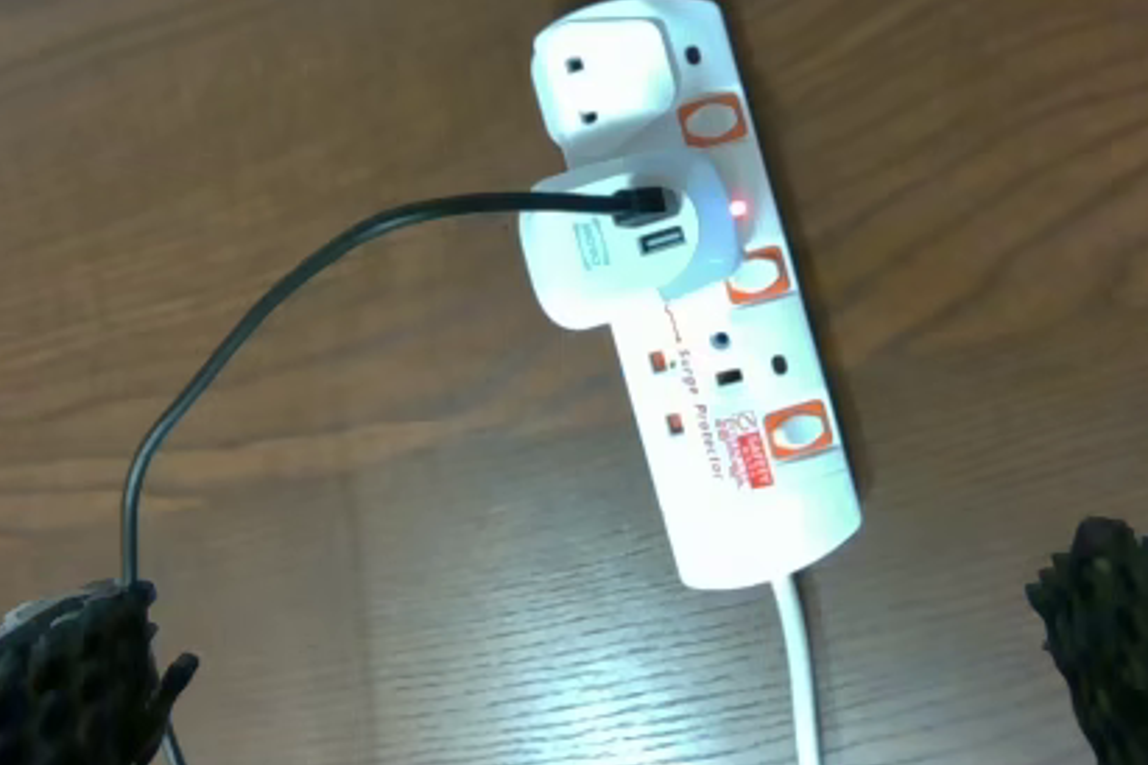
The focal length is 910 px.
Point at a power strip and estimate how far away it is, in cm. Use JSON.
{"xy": [635, 65], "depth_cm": 30.9}
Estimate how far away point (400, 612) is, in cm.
37.0
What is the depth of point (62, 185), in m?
0.40
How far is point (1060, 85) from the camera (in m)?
0.31
